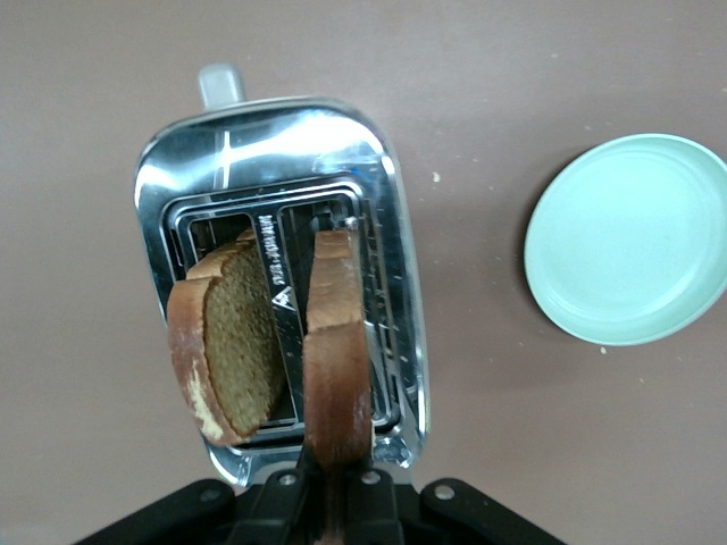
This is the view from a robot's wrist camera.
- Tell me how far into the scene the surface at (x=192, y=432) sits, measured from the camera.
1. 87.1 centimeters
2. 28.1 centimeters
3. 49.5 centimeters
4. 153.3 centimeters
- 3
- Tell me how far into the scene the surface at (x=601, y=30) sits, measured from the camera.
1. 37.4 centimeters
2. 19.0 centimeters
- 1
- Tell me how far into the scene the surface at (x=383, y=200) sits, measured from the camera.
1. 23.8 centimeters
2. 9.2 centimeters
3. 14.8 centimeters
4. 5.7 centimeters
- 1
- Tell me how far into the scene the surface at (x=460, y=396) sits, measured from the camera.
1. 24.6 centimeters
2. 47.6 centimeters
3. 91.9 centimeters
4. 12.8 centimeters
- 2
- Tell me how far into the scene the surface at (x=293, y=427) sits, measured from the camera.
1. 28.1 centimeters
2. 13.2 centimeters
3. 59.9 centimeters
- 1
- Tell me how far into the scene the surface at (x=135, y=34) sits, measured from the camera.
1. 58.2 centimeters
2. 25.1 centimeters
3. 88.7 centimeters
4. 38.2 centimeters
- 4
